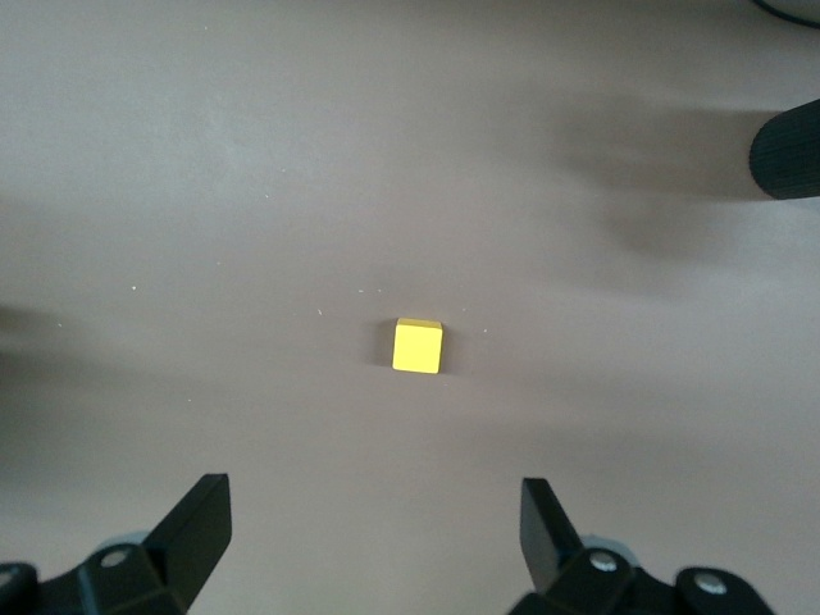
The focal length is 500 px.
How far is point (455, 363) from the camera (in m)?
0.584
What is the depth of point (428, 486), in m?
0.608
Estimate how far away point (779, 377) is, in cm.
58.0
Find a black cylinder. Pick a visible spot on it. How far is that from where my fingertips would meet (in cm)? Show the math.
Where the fingertips would meet: pixel (380, 490), depth: about 16.4 cm
Black cylinder: pixel (784, 156), depth: about 48.1 cm
Forward = object depth - fingertip depth = 48.1 - 16.4 = 31.7 cm
Right of the fingertips: about 37.5 cm
Down from the fingertips: about -20.9 cm
Distance = sqrt(forward^2 + right^2 + down^2) = sqrt(31.7^2 + 37.5^2 + (-20.9)^2) = 53.4 cm
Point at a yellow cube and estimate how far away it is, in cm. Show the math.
Location: (417, 351)
Edge pixels: (415, 370), (420, 321)
Size in pixels = sqrt((420 - 415)^2 + (370 - 321)^2) = 49 px
Actual size: about 5.4 cm
Distance = focal length * actual size / size in pixels = 500 * 5.4 / 49 = 55.1 cm
